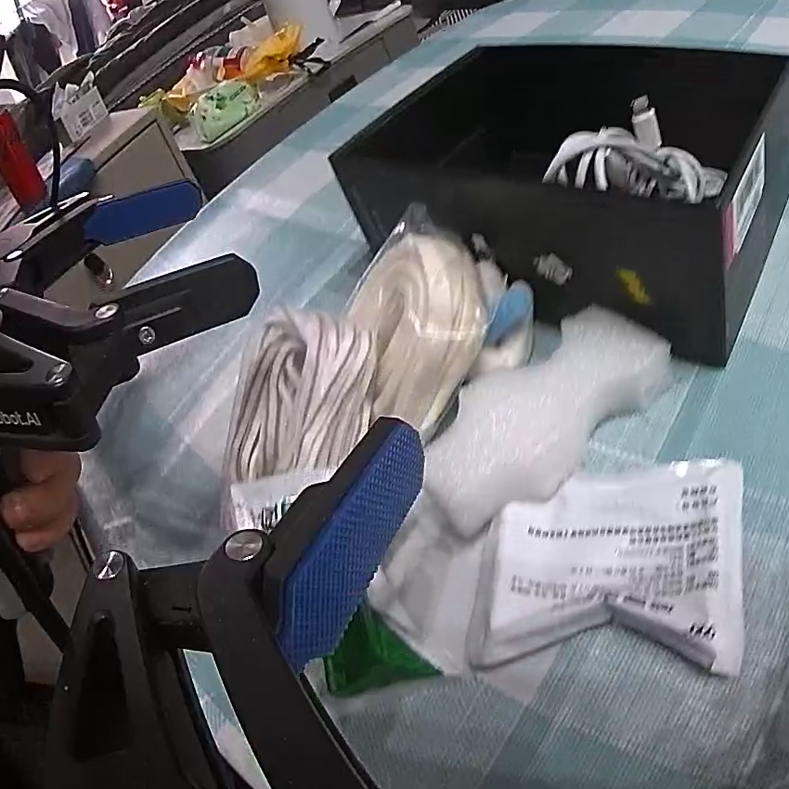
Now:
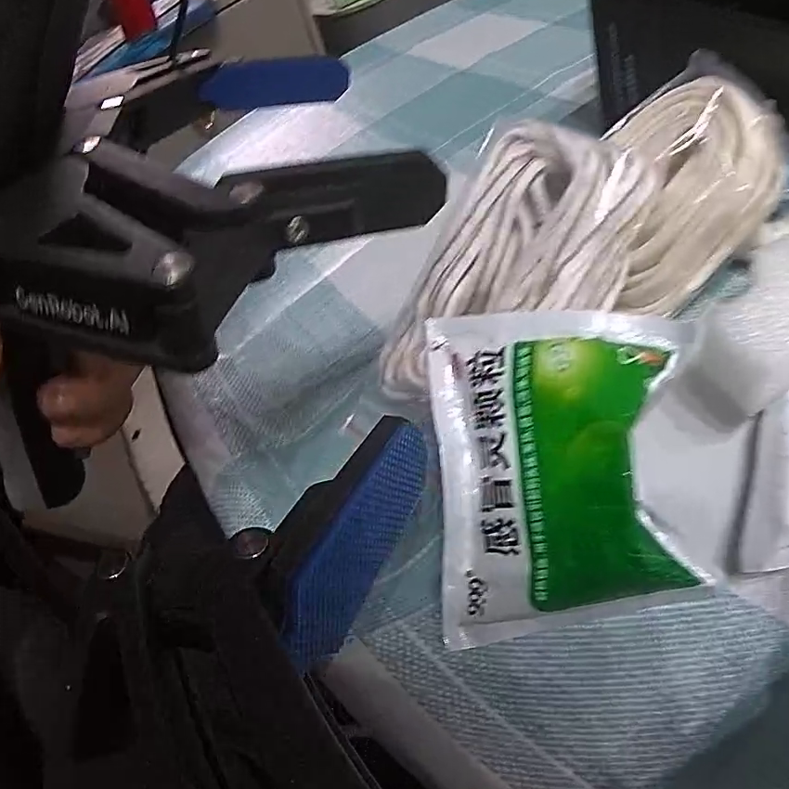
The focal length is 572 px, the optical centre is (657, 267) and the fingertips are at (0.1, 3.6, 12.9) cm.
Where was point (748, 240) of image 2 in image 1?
[472, 372]
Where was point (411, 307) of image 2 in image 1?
[226, 469]
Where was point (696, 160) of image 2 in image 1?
[404, 317]
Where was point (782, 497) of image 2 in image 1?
[491, 604]
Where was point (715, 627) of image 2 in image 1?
[467, 707]
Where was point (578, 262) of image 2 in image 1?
[316, 429]
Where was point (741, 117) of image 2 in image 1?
[426, 276]
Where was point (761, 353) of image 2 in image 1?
[451, 490]
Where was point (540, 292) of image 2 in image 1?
[297, 457]
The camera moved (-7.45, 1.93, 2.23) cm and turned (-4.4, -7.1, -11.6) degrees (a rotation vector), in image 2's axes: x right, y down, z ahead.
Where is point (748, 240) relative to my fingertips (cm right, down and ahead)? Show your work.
Match in image 1: (472, 372)
Lens distortion: small
Corrected for the turn = (472, 372) rotated by (4.4, 7.1, 11.6) degrees = (536, 294)
Disparity in x = 536 - 748 = -212 px
Pixels from centre = 536 - 657 = -121 px
Depth = (focal length * move right - pixels from centre * move ahead) / disparity = (572 * (-7.45) - (-121) * 2.23) / (-212) = (-4261.4 - (-269.83)) / (-212) = -3991.57 / (-212) = 18.8 cm
Right of the camera = (x - centre x) * depth / focal length = (748 - 657) * 18.8 / 572 = 3.0 cm
Down from the camera = (y - centre y) * depth / focal length = (240 - 267) * 18.8 / 572 = -0.9 cm
From the fingertips = (right, down, depth) - fingertips = (3.0, -0.9, 18.8) - (0.1, 3.6, 12.9) = (2.9, -4.5, 5.9) cm
Between the fingers? no
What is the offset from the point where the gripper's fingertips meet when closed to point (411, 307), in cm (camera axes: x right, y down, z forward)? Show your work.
Match in image 1: (226, 469)
Lens distortion: too large to triangulate
Depth by eye: about 15.2 cm
Right of the camera: about -7.0 cm
Down from the camera: about 1.2 cm
From the fingertips = (right, down, depth) - fingertips = (-7.0, 1.2, 15.2) - (0.1, 3.6, 12.9) = (-7.1, -2.4, 2.3) cm
Between the fingers? no
